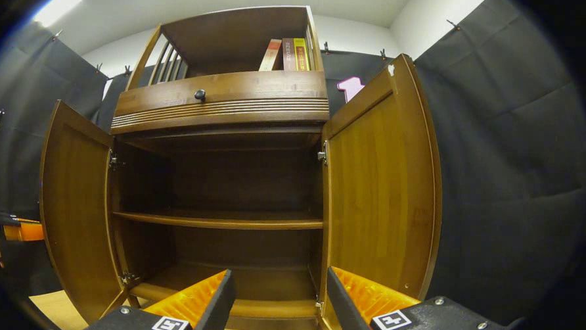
less depth (pixel (344, 39) vs the shoe cabinet at pixel (221, 128)) = the shoe cabinet at pixel (221, 128)
camera proximity pixel (198, 71) vs pixel (300, 126) = pixel (300, 126)
the small round knob at pixel (200, 94) depth value = 15.9 in
pixel (190, 93) or pixel (361, 238) in front = pixel (361, 238)
camera range to pixel (385, 164) = 8.8 in
